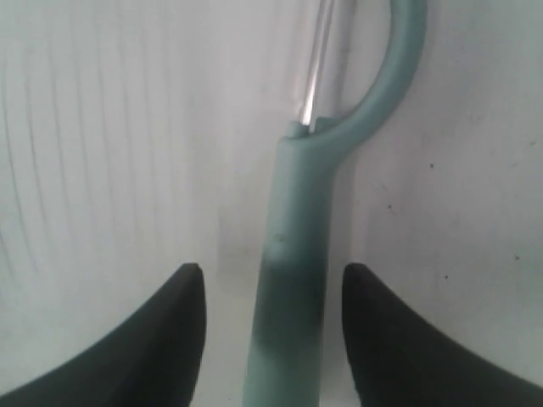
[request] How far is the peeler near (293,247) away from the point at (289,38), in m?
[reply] about 0.058 m
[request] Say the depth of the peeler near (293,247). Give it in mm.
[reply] about 117 mm
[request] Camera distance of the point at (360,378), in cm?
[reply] about 10.2 cm
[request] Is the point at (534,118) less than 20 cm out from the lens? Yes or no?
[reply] yes
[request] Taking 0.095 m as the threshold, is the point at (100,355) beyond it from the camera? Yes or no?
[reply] no
